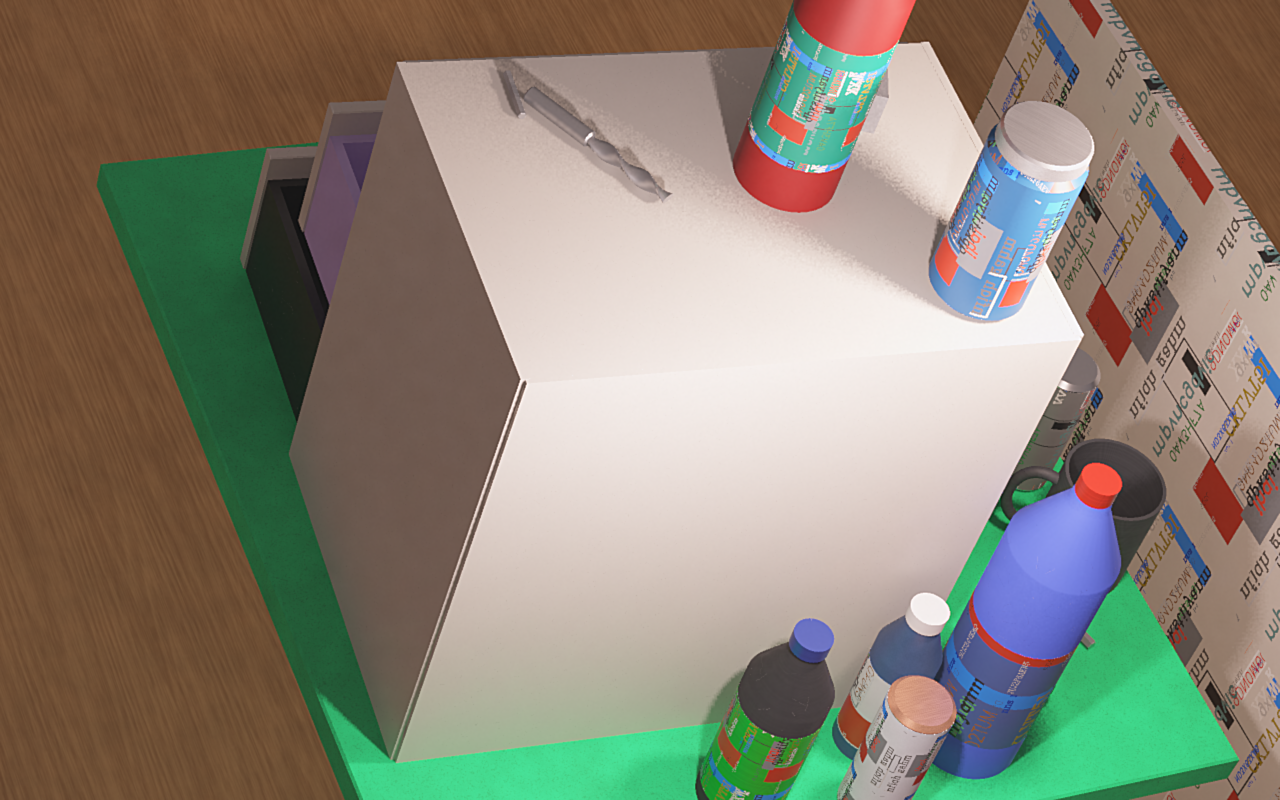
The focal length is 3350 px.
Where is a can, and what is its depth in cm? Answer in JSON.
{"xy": [900, 741], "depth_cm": 245.3}
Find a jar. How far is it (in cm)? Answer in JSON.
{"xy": [1011, 210], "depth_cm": 223.2}
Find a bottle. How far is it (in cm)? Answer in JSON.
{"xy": [1027, 621], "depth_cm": 245.7}
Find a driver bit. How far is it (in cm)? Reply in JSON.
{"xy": [514, 94], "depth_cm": 233.7}
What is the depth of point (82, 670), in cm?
349.5
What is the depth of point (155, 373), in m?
3.796
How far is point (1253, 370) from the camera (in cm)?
289.7
